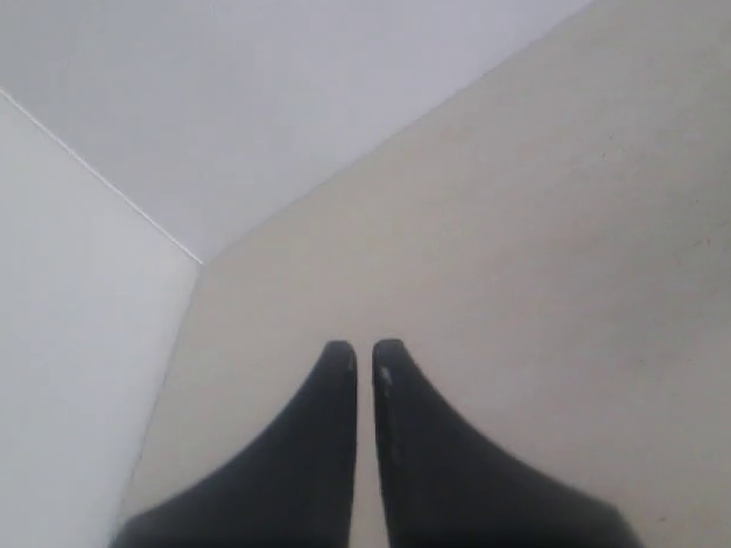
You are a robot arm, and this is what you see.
**Question:** Please identify which of the tabletop at <518, 227> and the wall at <285, 100> is nearest the camera.
**Answer:** tabletop

**Question:** which is nearer, the surface at <475, 125> or the surface at <549, 459>
**Answer:** surface at <549, 459>

**Question:** Give me the range from the camera to the surface at <58, 265>. [cm] Digits only.
**Answer:** 60

**Question:** distance from camera to the surface at <665, 296> (cm)? Digits only.
**Answer:** 30

